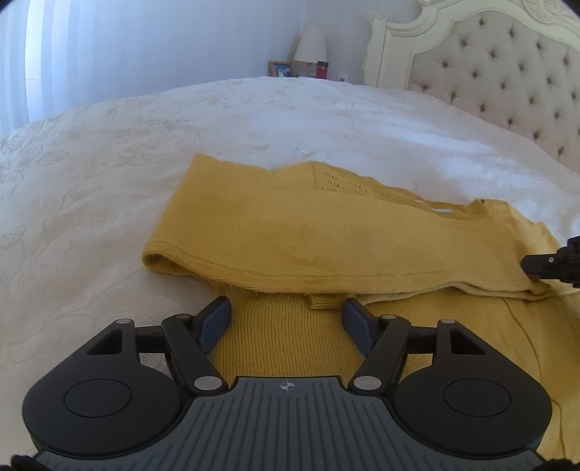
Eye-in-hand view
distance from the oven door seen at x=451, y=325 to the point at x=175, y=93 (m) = No oven door in view.
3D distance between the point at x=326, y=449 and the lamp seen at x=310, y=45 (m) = 1.668
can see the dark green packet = Nope.
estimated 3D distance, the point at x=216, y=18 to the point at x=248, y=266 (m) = 1.430
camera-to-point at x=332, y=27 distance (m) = 1.230
